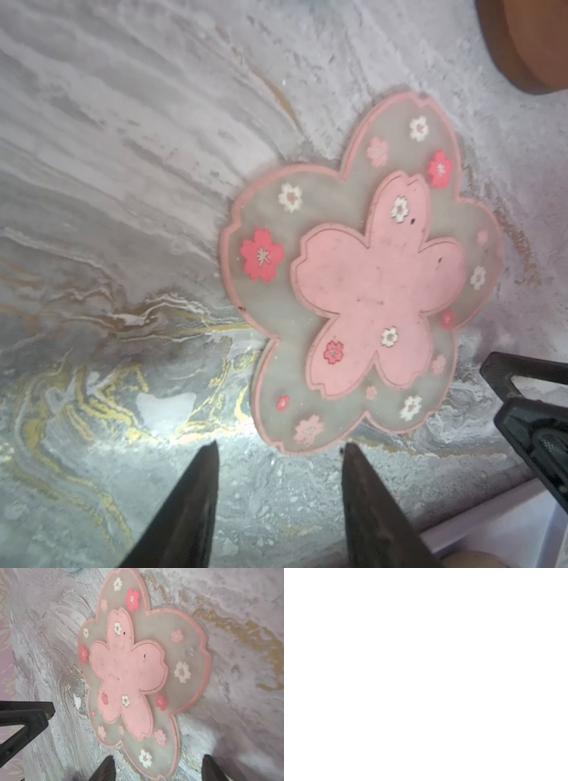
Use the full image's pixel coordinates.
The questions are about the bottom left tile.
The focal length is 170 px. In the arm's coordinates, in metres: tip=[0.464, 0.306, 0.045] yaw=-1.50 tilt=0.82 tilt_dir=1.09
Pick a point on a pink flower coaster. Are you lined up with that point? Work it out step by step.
Pink flower coaster: pixel (136, 675)
Spot straight below the gripper: (180, 746)
Offset right in the picture: about -0.040 m
Offset up in the picture: about 0.042 m
Picture right, in the arm's axes = (cos(yaw), sin(yaw)) = (cos(-1.50), sin(-1.50)) = (0.071, -0.997)
Picture up, in the arm's axes = (-sin(yaw), cos(yaw)) = (0.997, 0.071)
Move = offset right * picture right + offset up * picture up = -0.040 * (0.071, -0.997) + 0.042 * (0.997, 0.071) = (0.039, 0.043) m
Target = tip + move = (0.464, 0.306) + (0.039, 0.043) = (0.503, 0.349) m
Length of the move = sqrt(0.039^2 + 0.043^2) = 0.058 m
Lined up (within 0.02 m)? 0.058 >= 0.02, so no
